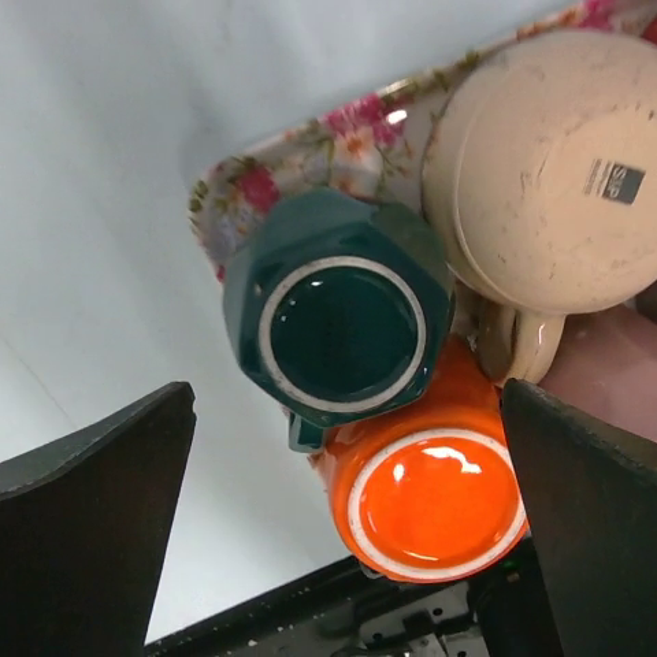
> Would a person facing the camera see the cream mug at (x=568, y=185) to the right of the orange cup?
No
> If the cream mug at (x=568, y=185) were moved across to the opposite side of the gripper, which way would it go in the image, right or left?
Left
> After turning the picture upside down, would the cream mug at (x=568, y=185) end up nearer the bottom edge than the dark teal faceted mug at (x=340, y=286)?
Yes
